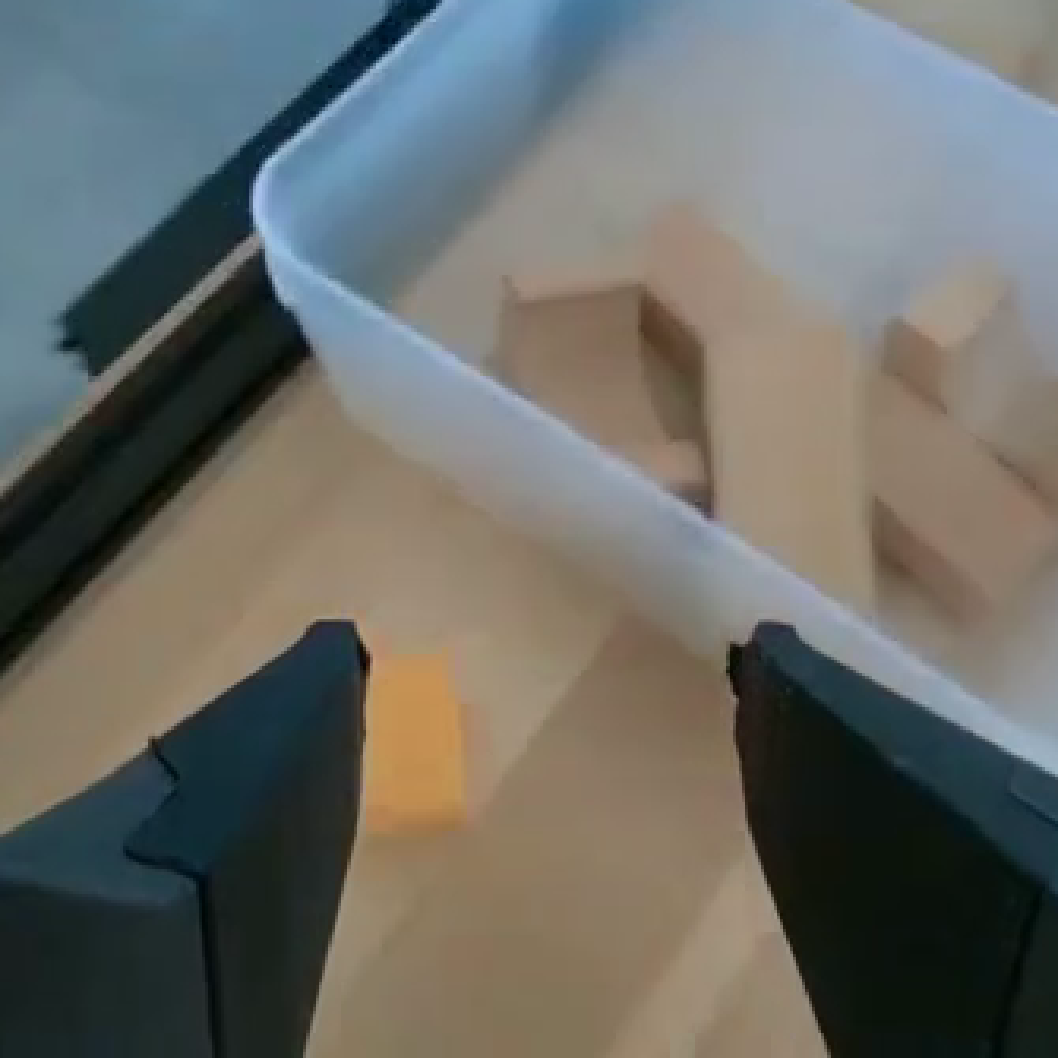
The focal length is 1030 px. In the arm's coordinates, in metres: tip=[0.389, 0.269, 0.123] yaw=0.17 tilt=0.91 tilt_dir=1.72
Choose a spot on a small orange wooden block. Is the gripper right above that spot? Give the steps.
Small orange wooden block: pixel (418, 787)
Where the gripper would land: (489, 896)
Error right in the image ≈ -0.015 m
Error up in the image ≈ 0.016 m
Image right, in the arm's axes = (cos(yaw), sin(yaw)) = (cos(0.17), sin(0.17)) = (0.986, 0.169)
Image up, in the arm's axes = (-sin(yaw), cos(yaw)) = (-0.169, 0.986)
Move = error right · image right + error up · image up = -0.015 · (0.986, 0.169) + 0.016 · (-0.169, 0.986) = (-0.017, 0.013) m
Target = tip + move = (0.389, 0.269) + (-0.017, 0.013) = (0.372, 0.282) m
Distance to move = √((-0.017)² + 0.013²) = 0.021 m
Lined up (within 0.02 m)? 0.021 ≥ 0.02, so no
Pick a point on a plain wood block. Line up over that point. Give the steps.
Plain wood block: pixel (964, 522)
Where the gripper would land: (489, 896)
Error right in the image ≈ 0.107 m
Error up in the image ≈ 0.075 m
Image right, in the arm's axes = (cos(yaw), sin(yaw)) = (cos(0.17), sin(0.17)) = (0.986, 0.169)
Image up, in the arm's axes = (-sin(yaw), cos(yaw)) = (-0.169, 0.986)
Move = error right · image right + error up · image up = 0.107 · (0.986, 0.169) + 0.075 · (-0.169, 0.986) = (0.093, 0.092) m
Target = tip + move = (0.389, 0.269) + (0.093, 0.092) = (0.482, 0.361) m
Distance to move = √(0.093² + 0.092²) = 0.131 m
Lined up to begin with (within 0.02 m)? 0.131 ≥ 0.02, so no
